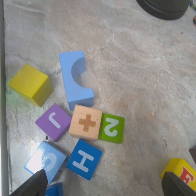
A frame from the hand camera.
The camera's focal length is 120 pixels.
Estimate depth: pixel [75, 32]. Use cm. Number only.
21.0
Pick the farther one: pixel [43, 69] or the yellow block at [181, 173].
pixel [43, 69]
Pixel [82, 103] is how far from the camera? Use cm. Number only.
14.7
Find the depth of pixel [117, 32]. Use cm. Number only.
22.0
How far is pixel [14, 65] from me, looking through this camera? Use cm. Number only.
17.7
